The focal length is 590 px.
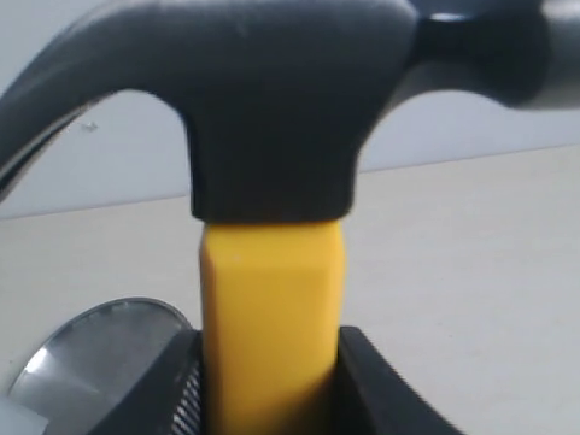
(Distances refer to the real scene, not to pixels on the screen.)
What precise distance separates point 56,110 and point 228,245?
0.112ft

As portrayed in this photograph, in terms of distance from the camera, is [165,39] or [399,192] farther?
[399,192]

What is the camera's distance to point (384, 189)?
2.214ft

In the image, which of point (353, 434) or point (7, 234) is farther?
point (7, 234)

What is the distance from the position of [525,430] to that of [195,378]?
413 millimetres

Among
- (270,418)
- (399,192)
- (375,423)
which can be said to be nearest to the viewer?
(375,423)

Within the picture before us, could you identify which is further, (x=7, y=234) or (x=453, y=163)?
(x=7, y=234)

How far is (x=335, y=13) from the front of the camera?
84 millimetres

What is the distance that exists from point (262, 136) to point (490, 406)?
43.5cm

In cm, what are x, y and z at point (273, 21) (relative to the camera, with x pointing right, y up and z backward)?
(-0.2, 2.8, -8.4)

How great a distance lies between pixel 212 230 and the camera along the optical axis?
9.8 centimetres

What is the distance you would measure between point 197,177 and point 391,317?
478 mm

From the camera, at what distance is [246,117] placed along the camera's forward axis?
0.293ft

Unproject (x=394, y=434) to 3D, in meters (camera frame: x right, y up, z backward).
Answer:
(0.014, -0.029, -0.080)

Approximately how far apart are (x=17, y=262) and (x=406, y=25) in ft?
2.65

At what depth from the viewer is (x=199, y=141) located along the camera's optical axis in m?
0.09

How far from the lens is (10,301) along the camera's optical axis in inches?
28.96

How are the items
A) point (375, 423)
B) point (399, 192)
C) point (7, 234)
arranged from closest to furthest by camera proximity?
1. point (375, 423)
2. point (399, 192)
3. point (7, 234)

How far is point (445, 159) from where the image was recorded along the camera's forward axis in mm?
672

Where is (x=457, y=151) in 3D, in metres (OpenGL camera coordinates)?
(0.183, 0.073, -0.660)

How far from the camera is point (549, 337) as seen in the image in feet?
1.61

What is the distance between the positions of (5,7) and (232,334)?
2.049 ft

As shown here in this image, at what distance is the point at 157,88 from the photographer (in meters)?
0.09
